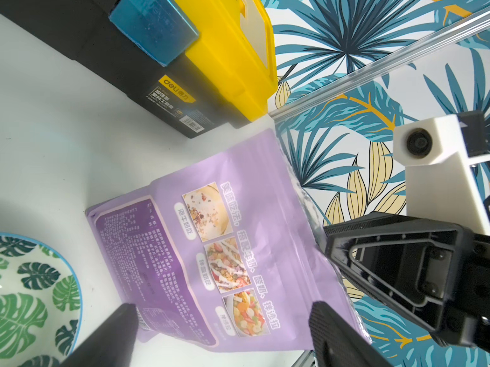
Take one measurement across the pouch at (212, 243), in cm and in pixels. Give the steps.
Actual span ≈ 15.2 cm
Opposite edges: (181, 170), (258, 350)
Span in pixels = √((258 − 181)² + (350 − 170)²) = 196 px
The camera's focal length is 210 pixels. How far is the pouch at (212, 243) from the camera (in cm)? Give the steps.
Depth = focal length × actual span ÷ span in pixels = 210 × 15.2 ÷ 196 = 16.3 cm
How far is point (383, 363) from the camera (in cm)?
6.1
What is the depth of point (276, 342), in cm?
16.7
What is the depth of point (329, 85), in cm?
70.4
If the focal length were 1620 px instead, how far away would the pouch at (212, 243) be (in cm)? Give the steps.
Depth = focal length × actual span ÷ span in pixels = 1620 × 15.2 ÷ 196 = 125.6 cm
